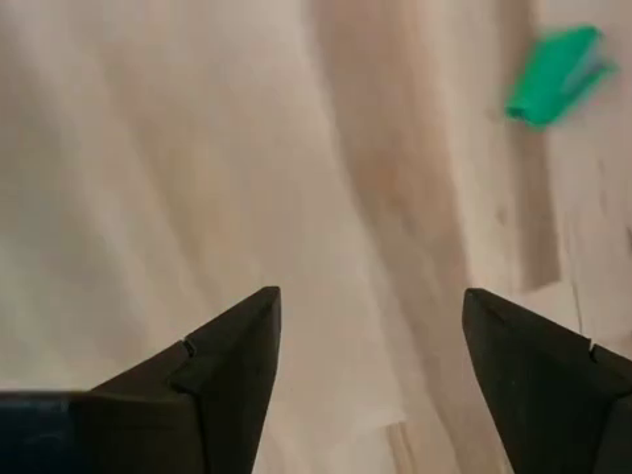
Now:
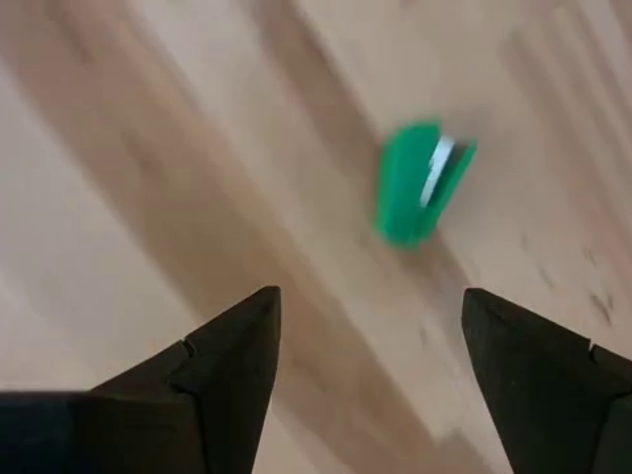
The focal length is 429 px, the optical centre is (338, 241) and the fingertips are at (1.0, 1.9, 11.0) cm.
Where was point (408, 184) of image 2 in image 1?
[552, 75]
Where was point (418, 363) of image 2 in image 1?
[488, 237]
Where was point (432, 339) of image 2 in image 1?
[505, 220]
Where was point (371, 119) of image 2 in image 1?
[536, 17]
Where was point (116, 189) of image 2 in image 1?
out of view
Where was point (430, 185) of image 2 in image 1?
[573, 80]
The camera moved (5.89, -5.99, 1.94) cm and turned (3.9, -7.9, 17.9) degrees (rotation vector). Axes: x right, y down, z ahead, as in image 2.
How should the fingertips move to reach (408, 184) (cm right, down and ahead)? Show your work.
Same point in image 1: (552, 75)
Lens distortion: small
With the camera's turn undone = (552, 75) rotated by (-3.9, 7.9, -17.9) degrees = (561, 28)
Parallax in y = 28 - 184 = -156 px
Pixels from centre = 28 - 241 = -213 px
Depth = (focal length × move down - pixels from centre × move ahead) / parallax = (429 × (-5.99) - (-213) × 1.94) / (-156) = (-2569.71 - (-413.22)) / (-156) = -2156.49 / (-156) = 13.8 cm
Right of the camera = (x - centre x) × depth / focal length = (408 - 338) × 13.8 / 429 = 2.3 cm
Down from the camera = (y - centre y) × depth / focal length = (184 - 241) × 13.8 / 429 = -1.8 cm
Offset = (right, down, depth) - fingertips = (2.3, -1.8, 13.8) - (1.0, 1.9, 11.0) = (1.3, -3.7, 2.8) cm
Between the fingers? no
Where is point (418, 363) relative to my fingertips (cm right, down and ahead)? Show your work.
Same point in image 1: (488, 237)
Lens distortion: small
With the camera's turn undone = (488, 237) rotated by (-3.9, 7.9, -17.9) degrees = (552, 208)
Parallax in y = 208 - 363 = -155 px
Pixels from centre = 208 - 241 = -33 px
Depth = (focal length × move down - pixels from centre × move ahead) / parallax = (429 × (-5.99) - (-33) × 1.94) / (-155) = (-2569.71 - (-64.02)) / (-155) = -2505.69 / (-155) = 16.2 cm
Right of the camera = (x - centre x) × depth / focal length = (418 - 338) × 16.2 / 429 = 3.0 cm
Down from the camera = (y - centre y) × depth / focal length = (363 - 241) × 16.2 / 429 = 4.6 cm
Offset = (right, down, depth) - fingertips = (3.0, 4.6, 16.2) - (1.0, 1.9, 11.0) = (2.0, 2.7, 5.2) cm
Between the fingers? no
